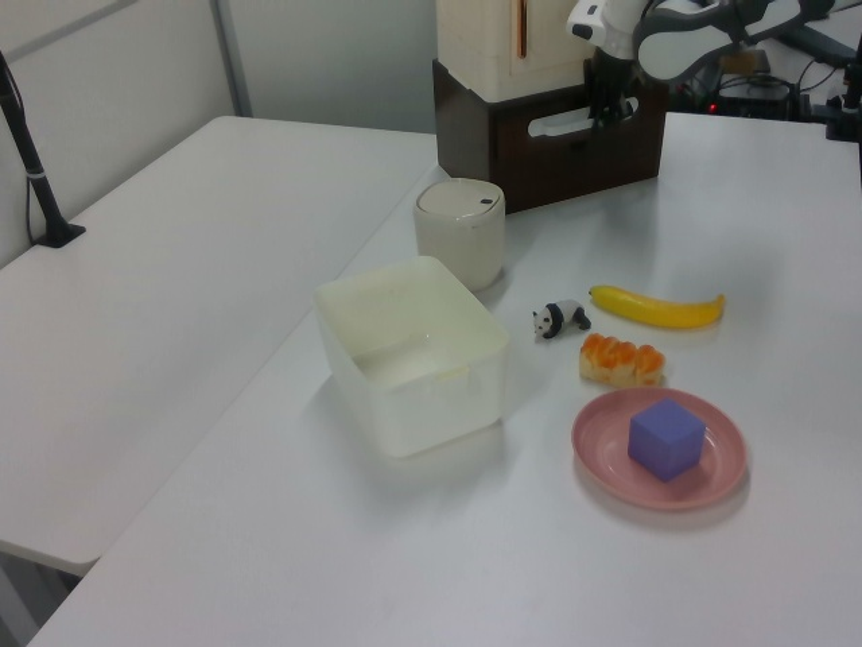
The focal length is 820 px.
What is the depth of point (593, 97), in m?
1.36
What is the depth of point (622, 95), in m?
1.29
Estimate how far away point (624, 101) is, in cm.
129.1
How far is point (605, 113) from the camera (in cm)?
134.6
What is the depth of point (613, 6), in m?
1.17
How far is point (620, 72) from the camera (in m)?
1.25
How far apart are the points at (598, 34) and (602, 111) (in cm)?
15.7
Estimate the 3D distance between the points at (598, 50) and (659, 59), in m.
0.20
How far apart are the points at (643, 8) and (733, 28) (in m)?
0.17
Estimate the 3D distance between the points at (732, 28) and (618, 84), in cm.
27.3
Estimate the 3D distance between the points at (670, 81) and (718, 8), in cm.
11.5
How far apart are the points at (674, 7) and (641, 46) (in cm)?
6.1
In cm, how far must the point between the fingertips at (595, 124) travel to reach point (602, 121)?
3.8
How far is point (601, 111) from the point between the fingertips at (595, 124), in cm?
5.6
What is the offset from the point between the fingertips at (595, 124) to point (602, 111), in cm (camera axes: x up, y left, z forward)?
0.8, 0.1, -5.9
